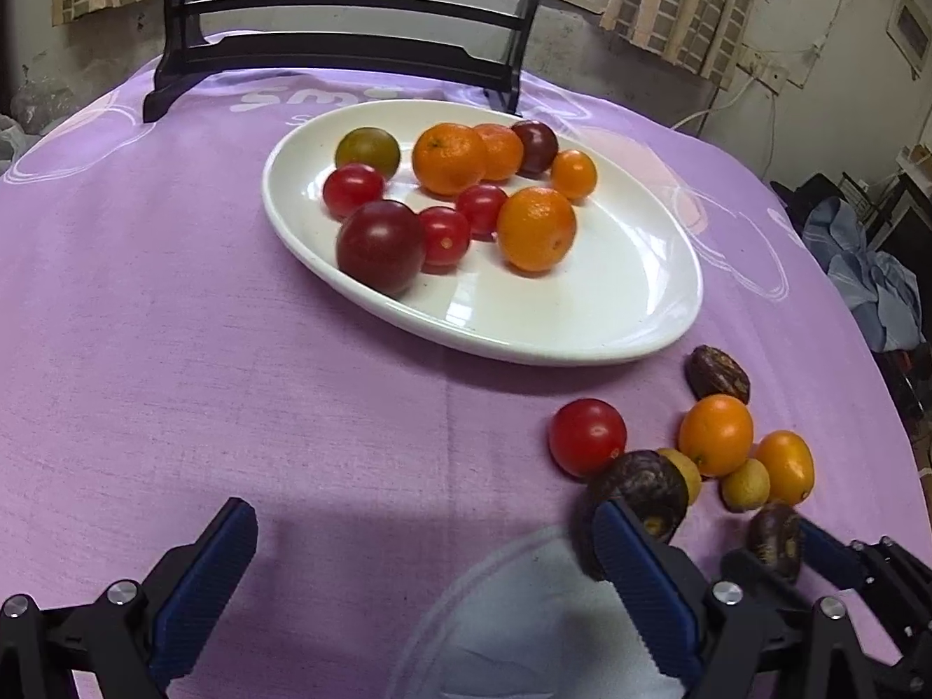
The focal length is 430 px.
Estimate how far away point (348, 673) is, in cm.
11.2
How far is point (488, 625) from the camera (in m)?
0.128
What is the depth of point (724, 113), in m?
0.774
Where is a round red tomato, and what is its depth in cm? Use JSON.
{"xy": [483, 200], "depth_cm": 20.8}
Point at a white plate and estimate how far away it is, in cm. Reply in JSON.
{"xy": [623, 295], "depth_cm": 22.2}
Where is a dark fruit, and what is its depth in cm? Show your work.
Pixel: (381, 251)
Edges: (344, 222), (422, 266)
Size in pixels = sqrt((422 - 344)**2 + (266 - 222)**2) = 90 px
Physical size ~ 3.7 cm
Depth = focal length * physical size / size in pixels = 430 * 3.7 / 90 = 17.7 cm
